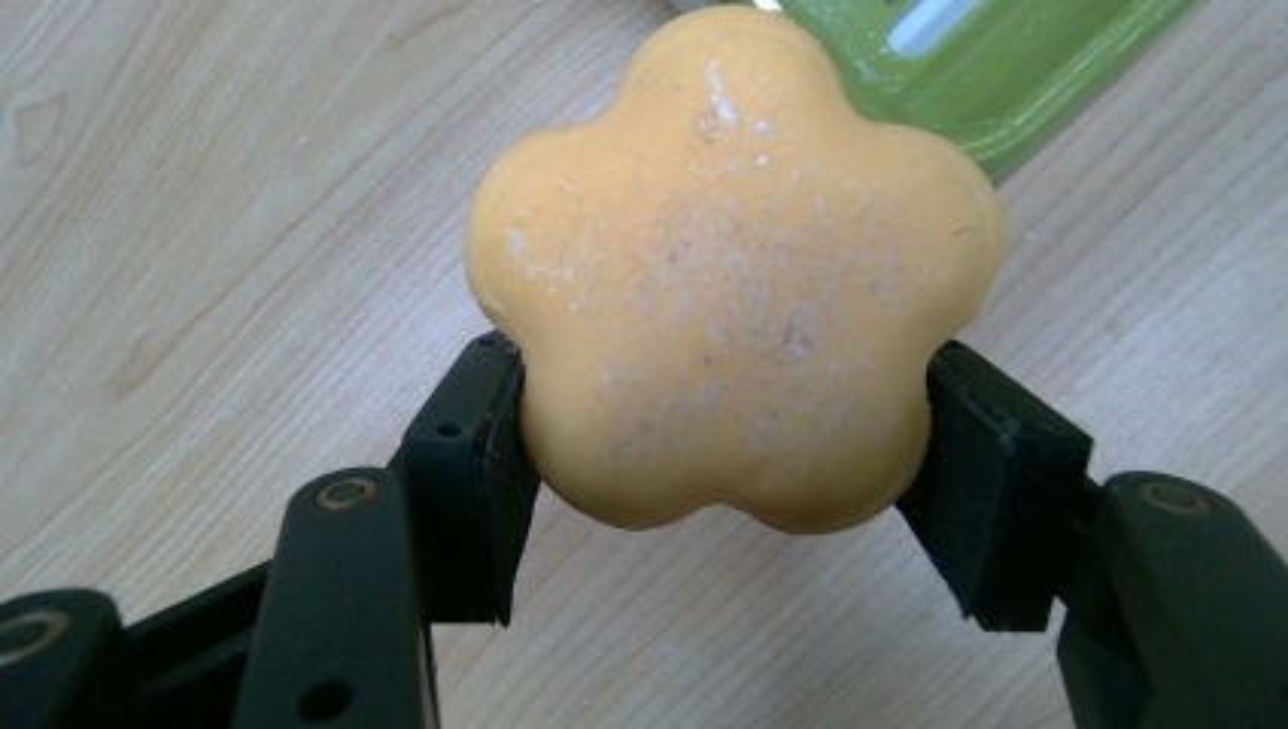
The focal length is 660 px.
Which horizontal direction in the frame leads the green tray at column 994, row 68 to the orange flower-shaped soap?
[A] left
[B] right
[A]
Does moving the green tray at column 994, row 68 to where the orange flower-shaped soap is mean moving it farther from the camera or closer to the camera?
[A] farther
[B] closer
[B]
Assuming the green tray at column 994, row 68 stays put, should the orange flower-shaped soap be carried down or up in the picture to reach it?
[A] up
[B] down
[A]
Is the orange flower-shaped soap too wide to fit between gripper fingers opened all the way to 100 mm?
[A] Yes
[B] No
[B]
